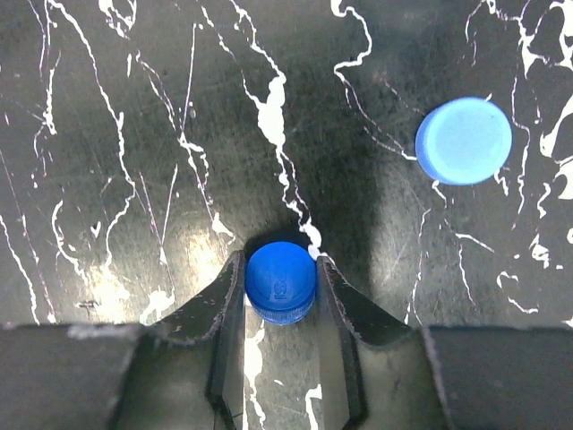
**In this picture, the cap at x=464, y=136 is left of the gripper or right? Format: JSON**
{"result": "right"}

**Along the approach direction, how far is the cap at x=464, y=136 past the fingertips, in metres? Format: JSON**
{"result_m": 0.026}

